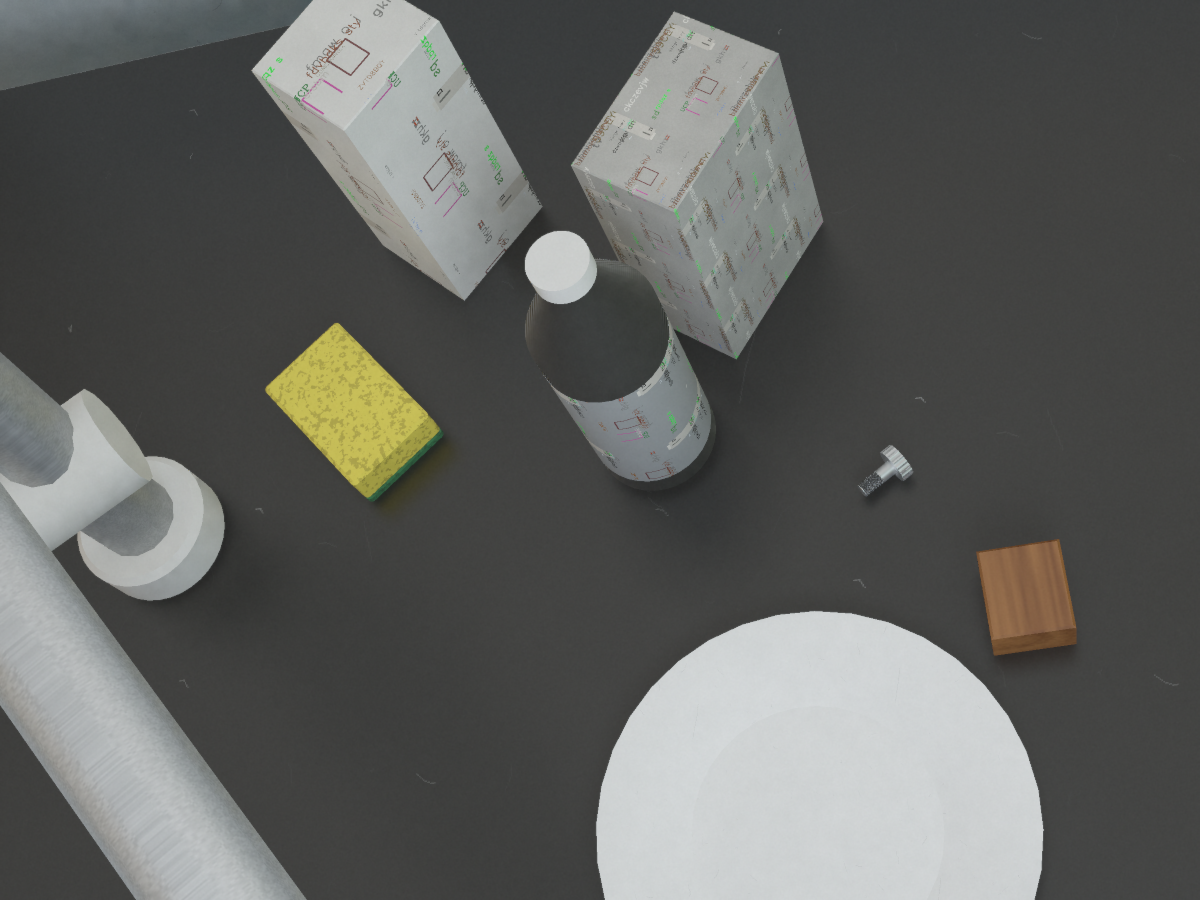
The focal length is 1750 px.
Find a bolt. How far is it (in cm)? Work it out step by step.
Location: (887, 470)
Edges: (861, 490), (903, 457)
Size in the image = sqrt((903 - 861)^2 + (490 - 457)^2) = 53 px
Real size ≈ 2.8 cm
Depth = focal length * real size / size in the image = 1750 * 2.8 / 53 = 92.5 cm
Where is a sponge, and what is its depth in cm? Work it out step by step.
Location: (354, 412)
Edges: (301, 355), (408, 468)
Size in the image = sqrt((408 - 301)^2 + (468 - 355)^2) = 156 px
Real size ≈ 9.2 cm
Depth = focal length * real size / size in the image = 1750 * 9.2 / 156 = 103.2 cm
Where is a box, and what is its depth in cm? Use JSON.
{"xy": [704, 180], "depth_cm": 83.2}
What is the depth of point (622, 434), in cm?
88.0
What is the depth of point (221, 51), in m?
1.143
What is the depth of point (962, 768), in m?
0.851
